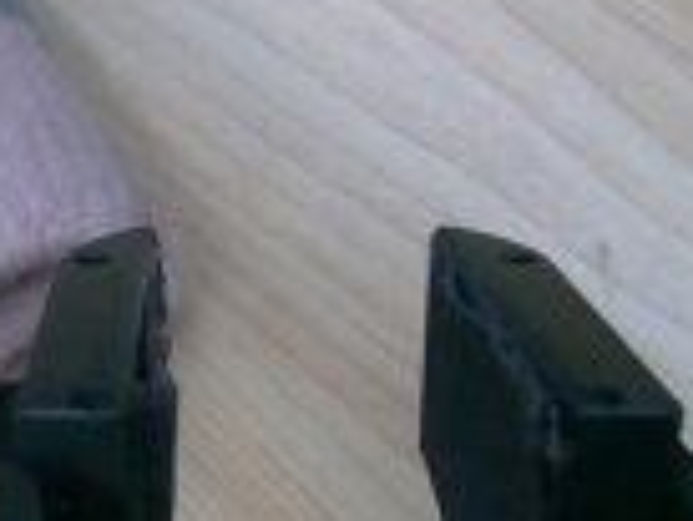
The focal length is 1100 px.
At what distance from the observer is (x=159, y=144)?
19.8 cm

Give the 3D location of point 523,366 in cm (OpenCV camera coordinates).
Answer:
(1.2, 0.7, 8.0)

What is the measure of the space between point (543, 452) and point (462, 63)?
137mm

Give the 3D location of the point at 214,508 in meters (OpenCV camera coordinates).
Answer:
(-0.022, 0.040, 0.177)

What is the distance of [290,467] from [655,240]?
7.2 centimetres

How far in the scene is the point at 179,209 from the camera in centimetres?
19.3

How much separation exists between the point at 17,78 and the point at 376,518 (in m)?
0.09

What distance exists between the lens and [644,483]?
0.07m

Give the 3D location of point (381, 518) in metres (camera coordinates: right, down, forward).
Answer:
(0.005, 0.041, 0.177)

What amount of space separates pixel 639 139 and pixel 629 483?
132 millimetres

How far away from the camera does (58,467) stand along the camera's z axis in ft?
0.23

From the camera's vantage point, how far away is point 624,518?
0.246 ft

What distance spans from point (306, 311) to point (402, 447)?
0.03 meters

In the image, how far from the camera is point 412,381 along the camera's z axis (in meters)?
0.18

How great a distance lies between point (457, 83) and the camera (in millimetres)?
201

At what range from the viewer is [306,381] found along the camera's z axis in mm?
183

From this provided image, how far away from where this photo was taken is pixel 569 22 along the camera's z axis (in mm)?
205
